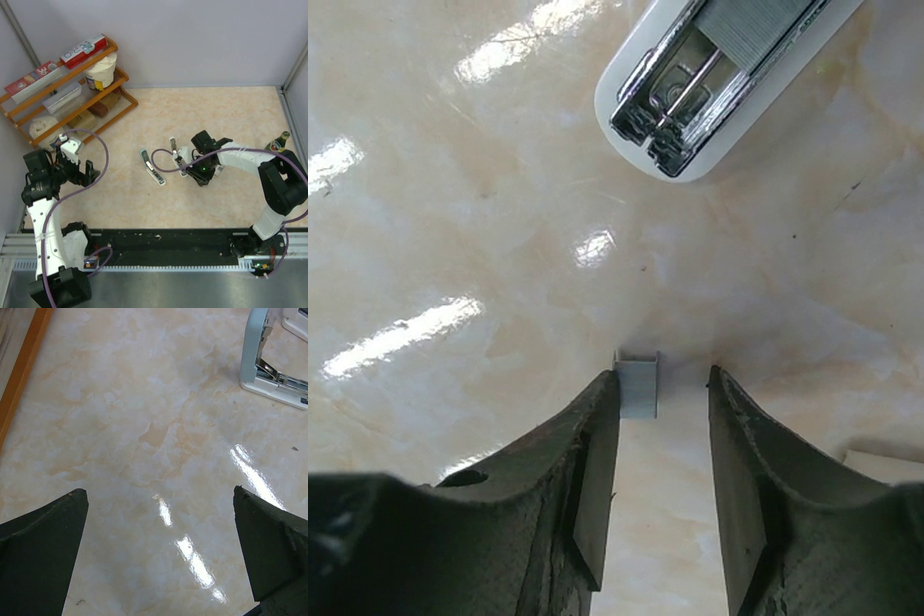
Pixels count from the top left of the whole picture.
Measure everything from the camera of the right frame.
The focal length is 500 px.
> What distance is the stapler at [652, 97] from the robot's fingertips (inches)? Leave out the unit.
3.3
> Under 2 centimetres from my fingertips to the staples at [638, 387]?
yes
